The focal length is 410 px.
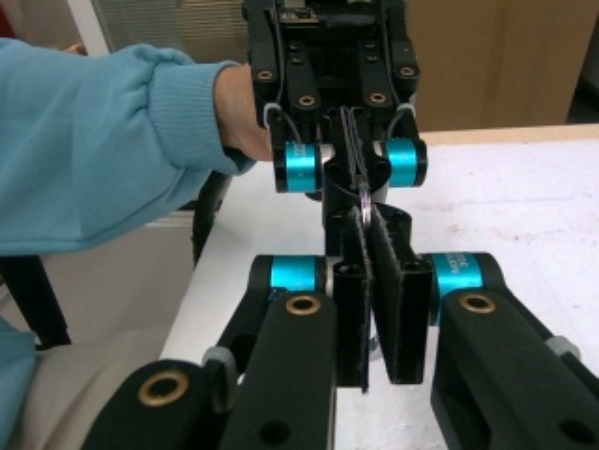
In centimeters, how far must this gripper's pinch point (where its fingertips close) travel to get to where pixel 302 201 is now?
34.2

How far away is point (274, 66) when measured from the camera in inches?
6.07

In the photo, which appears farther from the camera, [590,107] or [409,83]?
[590,107]

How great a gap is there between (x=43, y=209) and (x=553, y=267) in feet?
1.345

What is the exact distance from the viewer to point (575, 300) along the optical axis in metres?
0.297

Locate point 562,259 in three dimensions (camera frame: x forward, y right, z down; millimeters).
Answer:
(333, 225, 30)

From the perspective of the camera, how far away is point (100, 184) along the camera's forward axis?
0.935ft

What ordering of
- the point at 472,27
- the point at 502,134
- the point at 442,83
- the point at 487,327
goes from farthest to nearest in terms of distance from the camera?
1. the point at 442,83
2. the point at 472,27
3. the point at 502,134
4. the point at 487,327

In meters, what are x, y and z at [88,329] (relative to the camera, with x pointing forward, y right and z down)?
(1.296, -0.655, 0.324)

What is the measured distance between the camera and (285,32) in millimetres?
168

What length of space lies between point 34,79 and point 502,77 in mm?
1862

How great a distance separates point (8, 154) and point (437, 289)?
34.7cm

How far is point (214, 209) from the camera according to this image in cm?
45.3

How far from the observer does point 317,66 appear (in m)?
0.176

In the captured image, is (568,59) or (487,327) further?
(568,59)

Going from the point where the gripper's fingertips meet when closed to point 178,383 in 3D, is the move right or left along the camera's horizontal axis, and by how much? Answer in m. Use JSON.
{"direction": "left", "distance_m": 0.031}

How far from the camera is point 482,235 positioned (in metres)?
0.371

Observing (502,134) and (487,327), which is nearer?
(487,327)

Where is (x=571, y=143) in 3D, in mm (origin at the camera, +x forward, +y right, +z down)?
(492, 344, -103)

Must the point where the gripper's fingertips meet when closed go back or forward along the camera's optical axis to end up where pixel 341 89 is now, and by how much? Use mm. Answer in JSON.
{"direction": "forward", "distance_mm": 66}

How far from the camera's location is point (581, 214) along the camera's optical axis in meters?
0.378

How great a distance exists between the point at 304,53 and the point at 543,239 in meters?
0.304

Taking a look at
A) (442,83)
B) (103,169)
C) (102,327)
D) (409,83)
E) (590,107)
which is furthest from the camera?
(590,107)

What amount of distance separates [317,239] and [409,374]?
0.310 metres

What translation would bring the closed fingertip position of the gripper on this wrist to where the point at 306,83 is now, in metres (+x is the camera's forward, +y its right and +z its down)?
(0.037, -0.012, -0.060)

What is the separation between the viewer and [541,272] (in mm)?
325
